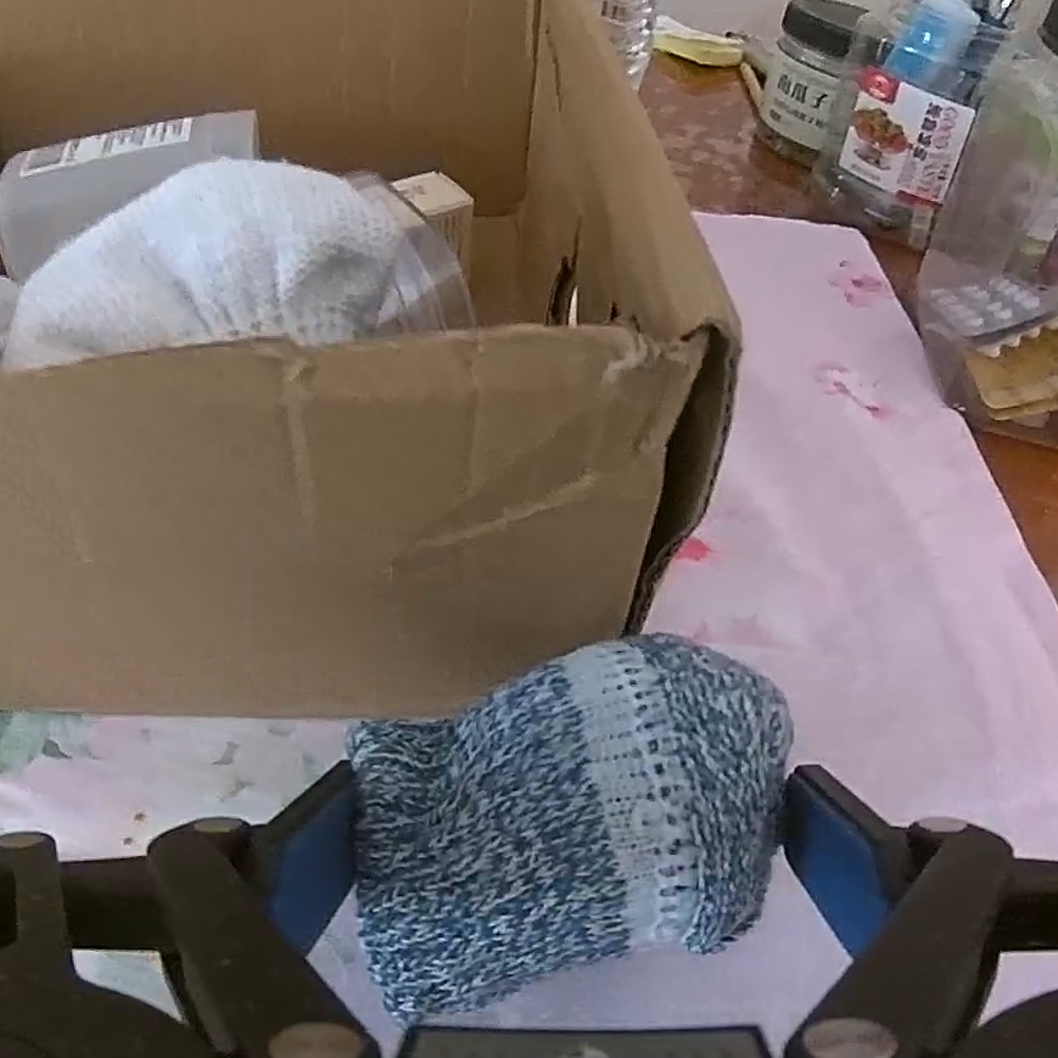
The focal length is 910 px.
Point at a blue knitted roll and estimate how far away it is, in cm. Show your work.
Position in the image: (595, 809)
Endpoints: (357, 870), (785, 765)
Apparent span = √((785 − 357)² + (870 − 765)²) = 441 px
Physical span ≈ 6.5 cm
Distance from the camera = focal length × physical span ÷ apparent span = 910 × 6.5 ÷ 441 = 13.4 cm
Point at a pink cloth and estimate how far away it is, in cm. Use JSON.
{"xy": [860, 561], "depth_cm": 24.1}
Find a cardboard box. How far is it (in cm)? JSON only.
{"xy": [224, 529], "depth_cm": 13.2}
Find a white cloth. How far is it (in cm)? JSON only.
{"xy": [238, 248], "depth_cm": 13.4}
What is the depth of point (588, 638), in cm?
17.4
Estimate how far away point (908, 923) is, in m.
0.075
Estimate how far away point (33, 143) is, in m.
0.262
